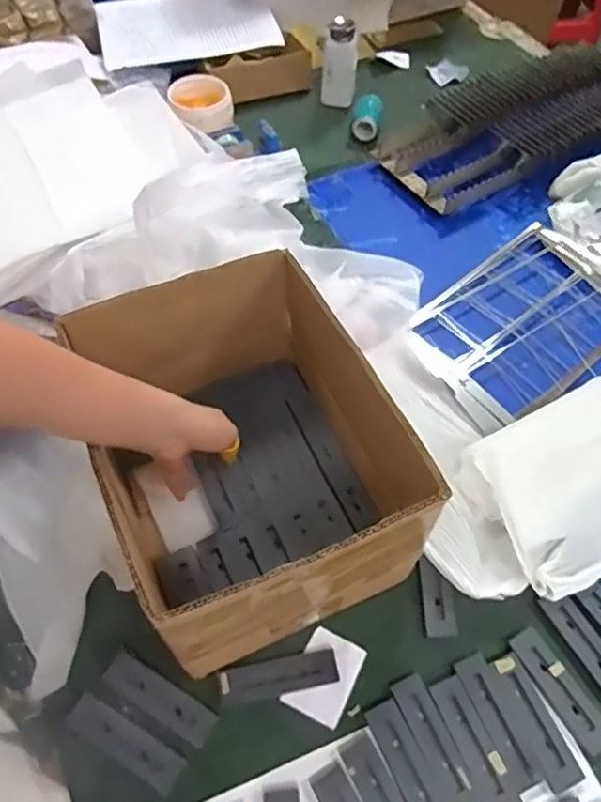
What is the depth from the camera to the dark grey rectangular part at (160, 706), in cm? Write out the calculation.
Edges: (110, 665), (210, 733)
Real span across the line of sight ≈ 10.9 cm
Apparent span = sqrt((210 - 110)^2 + (733 - 665)^2) = 121 px
Focal length ≈ 600 px
Distance from the camera = focal length * real span / apparent span = 600 * 10.9 / 121 = 54.0 cm
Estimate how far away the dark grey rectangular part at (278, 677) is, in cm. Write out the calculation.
Edges: (220, 690), (336, 665)
Real span across the line of sight ≈ 10.9 cm
Apparent span = sqrt((336 - 220)^2 + (690 - 665)^2) = 119 px
Distance from the camera = focal length * real span / apparent span = 600 * 10.9 / 119 = 55.0 cm
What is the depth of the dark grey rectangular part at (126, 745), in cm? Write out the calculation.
Edges: (74, 706), (176, 779)
Real span across the line of sight ≈ 10.8 cm
Apparent span = sqrt((176 - 74)^2 + (779 - 706)^2) = 125 px
Distance from the camera = focal length * real span / apparent span = 600 * 10.8 / 125 = 51.8 cm
